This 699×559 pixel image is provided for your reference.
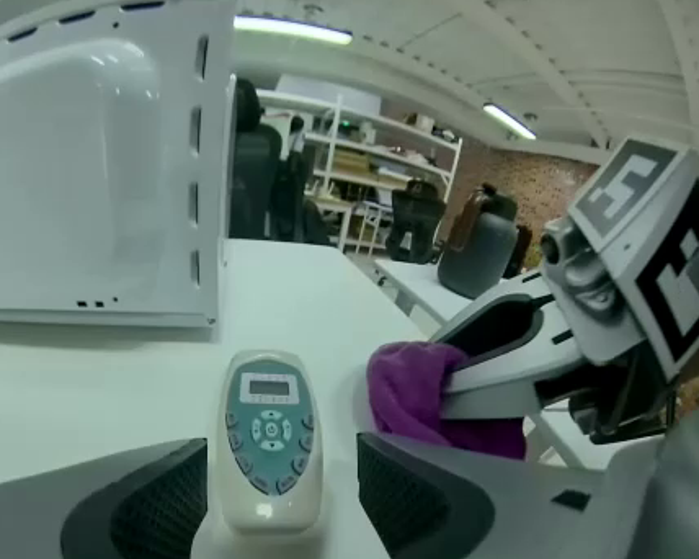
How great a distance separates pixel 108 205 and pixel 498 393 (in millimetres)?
249

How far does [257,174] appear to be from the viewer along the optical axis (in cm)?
73.6

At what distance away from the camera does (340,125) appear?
3.274m

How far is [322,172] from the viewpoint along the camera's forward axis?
121.21 inches

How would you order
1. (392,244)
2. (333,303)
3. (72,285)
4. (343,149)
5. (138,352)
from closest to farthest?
(72,285)
(138,352)
(333,303)
(392,244)
(343,149)

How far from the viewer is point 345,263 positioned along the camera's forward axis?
47.8 cm

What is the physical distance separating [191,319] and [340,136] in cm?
369.0

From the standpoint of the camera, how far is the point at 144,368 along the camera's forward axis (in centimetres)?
13.5

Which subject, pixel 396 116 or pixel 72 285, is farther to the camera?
pixel 396 116

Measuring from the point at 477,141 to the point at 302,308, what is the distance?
18.940ft

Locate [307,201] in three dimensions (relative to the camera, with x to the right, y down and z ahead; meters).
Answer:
(-0.257, -0.512, 1.593)

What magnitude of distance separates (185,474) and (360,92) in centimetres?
495.6

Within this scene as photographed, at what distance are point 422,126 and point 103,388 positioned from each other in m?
4.060

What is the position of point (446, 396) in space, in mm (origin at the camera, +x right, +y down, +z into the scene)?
(63, 69, 144)

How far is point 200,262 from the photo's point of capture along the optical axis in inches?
5.98

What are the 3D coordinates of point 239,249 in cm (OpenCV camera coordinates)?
(-19.7, -6.0, 42.0)

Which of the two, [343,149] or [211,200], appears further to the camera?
[343,149]

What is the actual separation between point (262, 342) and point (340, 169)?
331.6cm

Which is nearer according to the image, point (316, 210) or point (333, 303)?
point (333, 303)

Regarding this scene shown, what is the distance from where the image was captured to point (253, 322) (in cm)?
23.0

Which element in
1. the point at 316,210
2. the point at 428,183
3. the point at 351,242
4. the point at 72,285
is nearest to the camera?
the point at 72,285

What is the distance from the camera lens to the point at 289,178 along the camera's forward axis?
1.422 m

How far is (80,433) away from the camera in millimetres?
72
